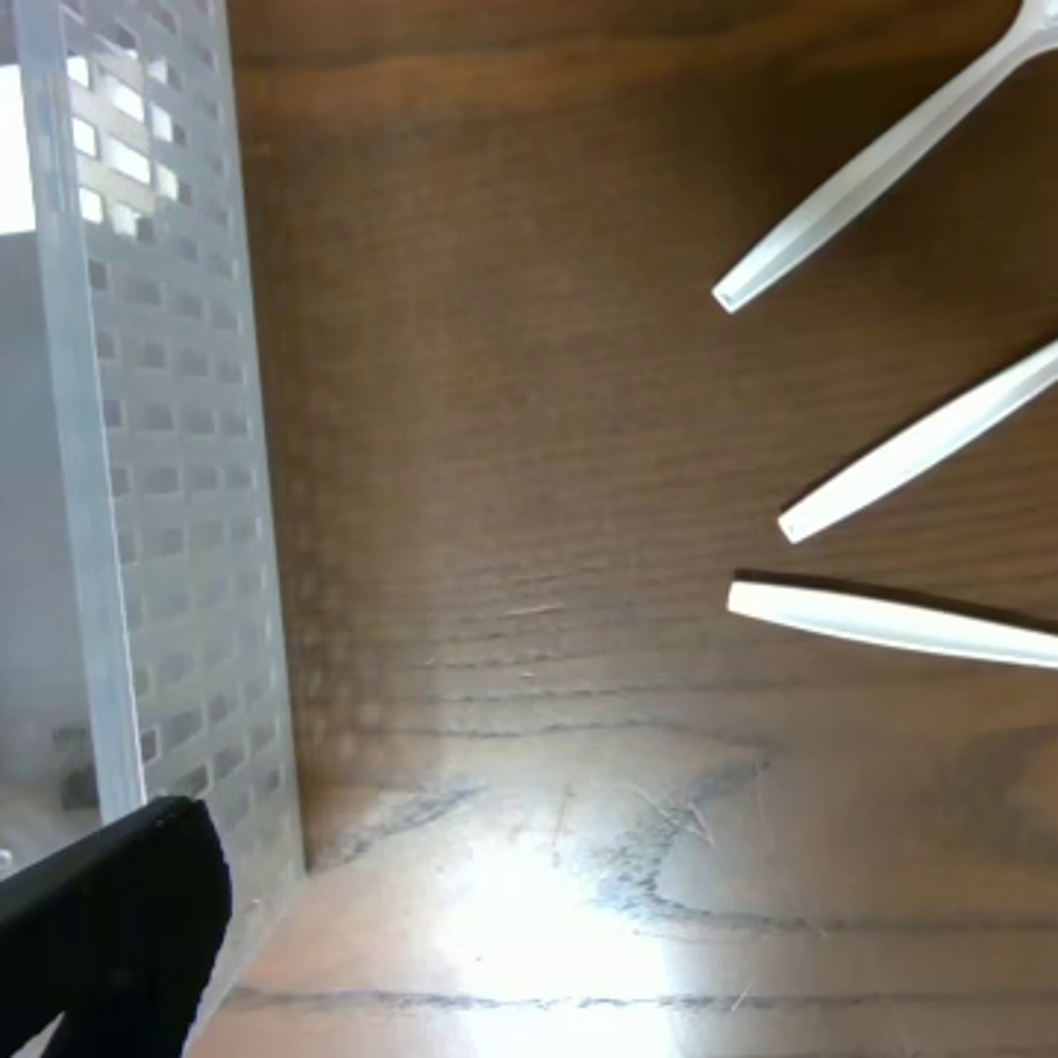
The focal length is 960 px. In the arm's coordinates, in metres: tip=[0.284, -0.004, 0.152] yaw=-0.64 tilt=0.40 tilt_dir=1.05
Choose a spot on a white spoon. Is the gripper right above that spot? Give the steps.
White spoon: pixel (933, 119)
Where the gripper would land: (685, 635)
Offset right in the image ≈ 0.062 m
Offset up in the image ≈ 0.136 m
Image right, in the arm's axes = (cos(yaw), sin(yaw)) = (cos(-0.64), sin(-0.64)) = (0.802, -0.597)
Image up, in the arm's axes = (-sin(yaw), cos(yaw)) = (0.597, 0.802)
Move = offset right × image right + offset up × image up = 0.062 × (0.802, -0.597) + 0.136 × (0.597, 0.802) = (0.131, 0.072) m
Target = tip + move = (0.284, -0.004) + (0.131, 0.072) = (0.415, 0.068) m
Distance to move = √(0.131² + 0.072²) = 0.149 m
Lined up (within 0.02 m)? 0.149 ≥ 0.02, so no
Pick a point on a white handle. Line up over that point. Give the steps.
White handle: pixel (933, 439)
Where the gripper would land: (685, 635)
Offset right in the image ≈ 0.064 m
Offset up in the image ≈ 0.054 m
Image right, in the arm's axes = (cos(yaw), sin(yaw)) = (cos(-0.64), sin(-0.64)) = (0.802, -0.597)
Image up, in the arm's axes = (-sin(yaw), cos(yaw)) = (0.597, 0.802)
Move = offset right × image right + offset up × image up = 0.064 × (0.802, -0.597) + 0.054 × (0.597, 0.802) = (0.084, 0.005) m
Target = tip + move = (0.284, -0.004) + (0.084, 0.005) = (0.368, 0.001) m
Distance to move = √(0.084² + 0.005²) = 0.084 m
Lined up already (within 0.02 m)? 0.084 ≥ 0.02, so no
